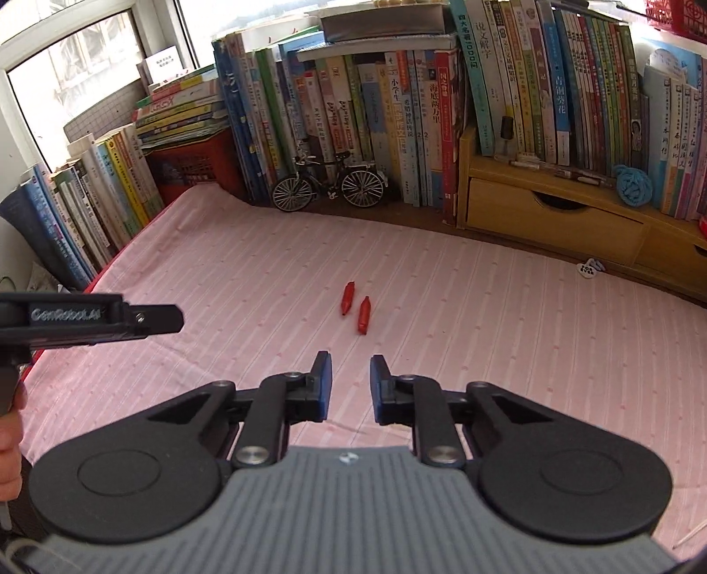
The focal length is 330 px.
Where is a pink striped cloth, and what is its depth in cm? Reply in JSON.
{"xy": [610, 351], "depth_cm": 26.2}
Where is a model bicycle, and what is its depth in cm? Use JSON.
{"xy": [362, 184], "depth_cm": 47.5}
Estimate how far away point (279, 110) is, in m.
0.44
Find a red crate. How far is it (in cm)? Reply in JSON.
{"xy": [177, 168], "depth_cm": 56.6}
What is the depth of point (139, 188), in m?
0.55
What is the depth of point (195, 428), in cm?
6.1
